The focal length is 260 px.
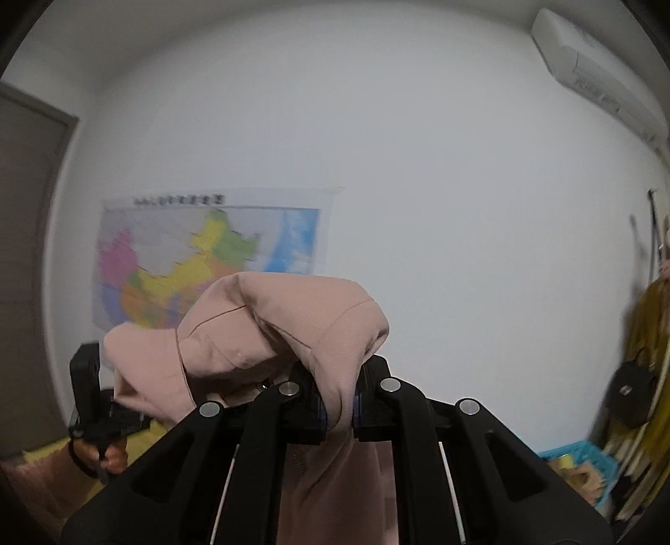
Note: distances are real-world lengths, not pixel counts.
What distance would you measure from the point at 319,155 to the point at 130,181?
0.731 meters

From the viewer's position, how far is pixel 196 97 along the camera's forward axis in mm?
645

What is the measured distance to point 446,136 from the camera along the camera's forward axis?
529 millimetres

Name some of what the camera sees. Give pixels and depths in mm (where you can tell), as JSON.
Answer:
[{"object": "small black bag", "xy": [628, 394]}, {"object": "blue crate", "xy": [574, 461]}, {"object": "white air conditioner", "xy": [595, 71]}, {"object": "colourful map", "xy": [201, 260], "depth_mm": 619}, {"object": "grey door", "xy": [25, 260]}, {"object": "white wall", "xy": [440, 210], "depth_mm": 532}]

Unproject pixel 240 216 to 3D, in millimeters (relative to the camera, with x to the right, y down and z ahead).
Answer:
(-237, -140, 601)

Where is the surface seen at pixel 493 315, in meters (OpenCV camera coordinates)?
(0.363, 0.097, 0.511)

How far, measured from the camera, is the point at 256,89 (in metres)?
0.604

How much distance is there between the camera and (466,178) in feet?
1.711

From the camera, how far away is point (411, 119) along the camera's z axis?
0.542 meters

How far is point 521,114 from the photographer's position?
1.583 feet

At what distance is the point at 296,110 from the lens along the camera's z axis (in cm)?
58.5

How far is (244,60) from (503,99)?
83.4 centimetres

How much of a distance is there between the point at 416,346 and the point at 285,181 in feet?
1.593

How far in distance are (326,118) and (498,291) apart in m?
0.593

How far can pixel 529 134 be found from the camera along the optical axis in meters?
0.481
